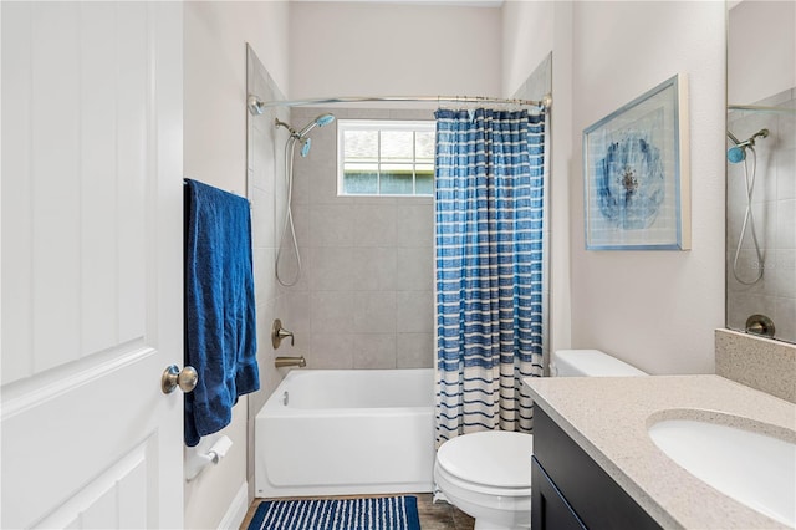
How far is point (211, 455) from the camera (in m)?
1.387
